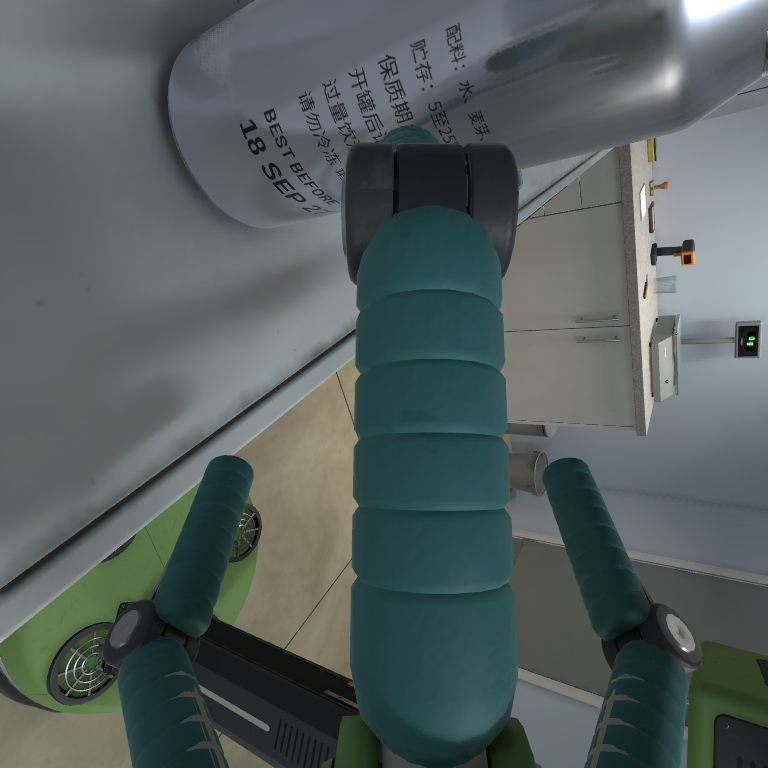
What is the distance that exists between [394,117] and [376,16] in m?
0.021

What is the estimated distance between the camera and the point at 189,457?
0.584 ft

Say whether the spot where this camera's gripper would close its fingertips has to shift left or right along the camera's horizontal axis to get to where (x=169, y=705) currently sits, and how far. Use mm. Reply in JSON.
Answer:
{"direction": "left", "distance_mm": 44}

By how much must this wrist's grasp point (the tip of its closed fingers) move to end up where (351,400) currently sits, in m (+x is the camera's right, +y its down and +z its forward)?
(-0.130, 0.061, 1.768)

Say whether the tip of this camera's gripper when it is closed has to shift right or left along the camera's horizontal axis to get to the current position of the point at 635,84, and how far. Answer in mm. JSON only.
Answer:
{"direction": "right", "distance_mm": 46}

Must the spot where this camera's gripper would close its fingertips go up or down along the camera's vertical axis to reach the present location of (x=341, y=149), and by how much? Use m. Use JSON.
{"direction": "up", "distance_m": 0.067}

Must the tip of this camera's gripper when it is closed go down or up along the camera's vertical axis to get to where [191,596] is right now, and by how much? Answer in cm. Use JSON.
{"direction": "down", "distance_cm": 4.6}

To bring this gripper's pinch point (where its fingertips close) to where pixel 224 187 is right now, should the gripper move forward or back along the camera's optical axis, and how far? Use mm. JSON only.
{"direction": "forward", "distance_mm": 32}

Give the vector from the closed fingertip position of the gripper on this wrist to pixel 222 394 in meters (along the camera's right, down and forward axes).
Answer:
(-0.066, 0.001, 0.057)

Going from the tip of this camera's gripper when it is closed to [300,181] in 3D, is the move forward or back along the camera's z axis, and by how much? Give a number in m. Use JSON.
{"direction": "forward", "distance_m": 0.019}

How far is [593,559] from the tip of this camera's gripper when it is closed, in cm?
6.3

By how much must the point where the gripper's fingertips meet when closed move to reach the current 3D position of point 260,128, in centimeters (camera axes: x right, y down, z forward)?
(-4.0, -7.6, 1.0)

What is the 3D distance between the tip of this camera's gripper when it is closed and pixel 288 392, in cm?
9.8

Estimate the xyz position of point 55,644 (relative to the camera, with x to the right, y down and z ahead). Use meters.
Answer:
(-0.567, 0.449, 0.846)

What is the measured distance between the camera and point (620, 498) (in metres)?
3.051

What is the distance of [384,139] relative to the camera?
8.7 centimetres

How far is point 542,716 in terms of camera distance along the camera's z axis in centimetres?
206.9

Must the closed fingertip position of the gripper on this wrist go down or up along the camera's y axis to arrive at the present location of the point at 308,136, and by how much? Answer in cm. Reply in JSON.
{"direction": "up", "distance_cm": 7.1}

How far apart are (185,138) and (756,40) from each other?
14.9cm
